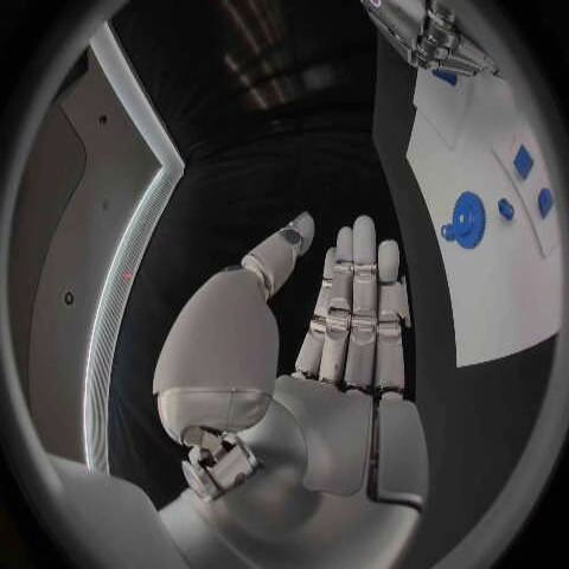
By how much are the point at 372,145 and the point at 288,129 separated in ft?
1.976

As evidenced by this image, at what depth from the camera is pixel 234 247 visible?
799 millimetres

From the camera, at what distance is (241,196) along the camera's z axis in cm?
91.4

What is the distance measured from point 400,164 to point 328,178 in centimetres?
50.4

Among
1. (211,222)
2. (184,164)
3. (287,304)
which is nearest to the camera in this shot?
(287,304)

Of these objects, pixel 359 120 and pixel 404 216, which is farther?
pixel 359 120

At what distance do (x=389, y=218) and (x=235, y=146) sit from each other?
4.149ft

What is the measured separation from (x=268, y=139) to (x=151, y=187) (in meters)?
1.099

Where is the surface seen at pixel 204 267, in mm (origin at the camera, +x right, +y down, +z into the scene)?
(-454, -76, 815)

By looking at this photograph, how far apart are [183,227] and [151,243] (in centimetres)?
44.1

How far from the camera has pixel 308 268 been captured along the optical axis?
66.9 cm

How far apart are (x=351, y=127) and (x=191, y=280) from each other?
129.4cm

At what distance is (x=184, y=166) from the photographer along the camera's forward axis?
49.93 inches

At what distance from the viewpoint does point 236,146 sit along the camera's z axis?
3.751 ft

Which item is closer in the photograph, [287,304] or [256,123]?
[287,304]

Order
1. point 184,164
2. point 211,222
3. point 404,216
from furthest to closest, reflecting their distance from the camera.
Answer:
1. point 184,164
2. point 211,222
3. point 404,216

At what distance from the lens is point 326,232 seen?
2.281 feet

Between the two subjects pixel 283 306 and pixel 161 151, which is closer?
pixel 283 306

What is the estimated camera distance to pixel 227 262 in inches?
30.66

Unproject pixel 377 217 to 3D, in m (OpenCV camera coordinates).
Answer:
(0.417, -0.249, 0.652)

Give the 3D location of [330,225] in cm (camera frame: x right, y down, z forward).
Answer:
(19.5, -21.5, 70.1)

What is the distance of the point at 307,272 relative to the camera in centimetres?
66.5

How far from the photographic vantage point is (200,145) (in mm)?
1172
